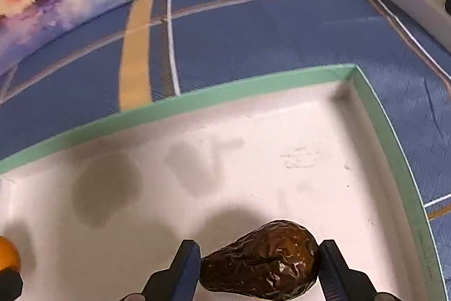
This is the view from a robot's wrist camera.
If the dark wrinkled avocado stays put, does the tray at (96, 205) need a nudge closer to the camera or farther from the camera to meet it?
=> closer
The dark wrinkled avocado is the destination. Which way should the tray at (96, 205) be pushed: left or right?
=> right
Which direction on screen, down or up, brings the tray at (96, 205) to the dark wrinkled avocado?
=> down
